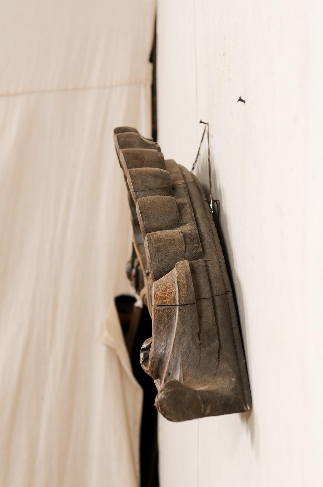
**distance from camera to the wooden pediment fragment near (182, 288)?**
The wooden pediment fragment near (182, 288) has a depth from the camera of 867 mm.

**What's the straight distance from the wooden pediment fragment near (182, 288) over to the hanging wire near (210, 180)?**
The vector from the wooden pediment fragment near (182, 288) to the hanging wire near (210, 180) has a length of 229 mm.

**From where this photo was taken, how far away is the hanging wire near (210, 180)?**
The z-distance from the camera to the hanging wire near (210, 180) is 1030 mm.

